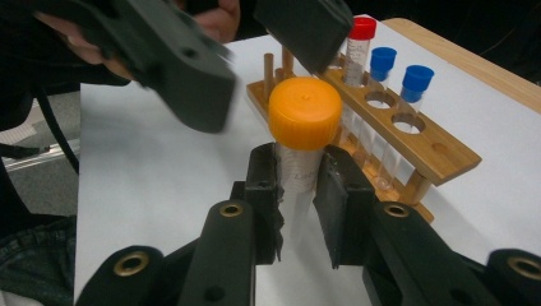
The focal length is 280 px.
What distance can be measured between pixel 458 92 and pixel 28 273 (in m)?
0.515

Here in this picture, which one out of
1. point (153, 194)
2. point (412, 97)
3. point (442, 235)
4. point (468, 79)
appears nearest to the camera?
point (412, 97)

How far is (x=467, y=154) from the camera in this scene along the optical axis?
0.172 metres

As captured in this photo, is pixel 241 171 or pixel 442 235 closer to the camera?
pixel 442 235

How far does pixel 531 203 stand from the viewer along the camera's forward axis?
0.245 m

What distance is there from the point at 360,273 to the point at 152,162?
0.722 ft

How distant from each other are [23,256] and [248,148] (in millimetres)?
238

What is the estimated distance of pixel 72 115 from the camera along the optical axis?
1.381m

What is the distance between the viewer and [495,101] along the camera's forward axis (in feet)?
1.130

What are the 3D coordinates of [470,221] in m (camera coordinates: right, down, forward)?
(0.170, 0.059, 0.234)

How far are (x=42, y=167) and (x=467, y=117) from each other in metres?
1.491

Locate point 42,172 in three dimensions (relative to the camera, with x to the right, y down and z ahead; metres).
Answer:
(-0.963, 0.086, 1.165)

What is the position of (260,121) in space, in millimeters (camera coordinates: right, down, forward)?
(-11, -36, 325)

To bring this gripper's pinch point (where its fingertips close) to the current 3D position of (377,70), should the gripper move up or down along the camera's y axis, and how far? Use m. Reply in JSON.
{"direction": "up", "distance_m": 0.064}

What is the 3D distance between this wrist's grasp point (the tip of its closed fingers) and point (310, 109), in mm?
49

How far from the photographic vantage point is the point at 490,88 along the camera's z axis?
36.2 centimetres

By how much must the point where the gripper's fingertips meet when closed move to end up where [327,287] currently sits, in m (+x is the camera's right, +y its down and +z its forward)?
(0.033, 0.092, 0.088)

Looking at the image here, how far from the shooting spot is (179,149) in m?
0.297

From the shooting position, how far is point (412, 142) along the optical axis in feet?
0.590

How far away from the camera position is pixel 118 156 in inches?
11.55

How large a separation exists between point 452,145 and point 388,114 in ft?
0.148

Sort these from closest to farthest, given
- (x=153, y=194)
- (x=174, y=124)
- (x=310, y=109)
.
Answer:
1. (x=310, y=109)
2. (x=153, y=194)
3. (x=174, y=124)

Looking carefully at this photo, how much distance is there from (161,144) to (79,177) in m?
0.084

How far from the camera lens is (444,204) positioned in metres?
0.246

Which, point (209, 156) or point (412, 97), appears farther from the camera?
point (209, 156)

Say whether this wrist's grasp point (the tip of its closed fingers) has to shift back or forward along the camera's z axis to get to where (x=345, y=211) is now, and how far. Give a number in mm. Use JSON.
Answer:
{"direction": "back", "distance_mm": 40}

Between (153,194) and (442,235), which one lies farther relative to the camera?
(153,194)
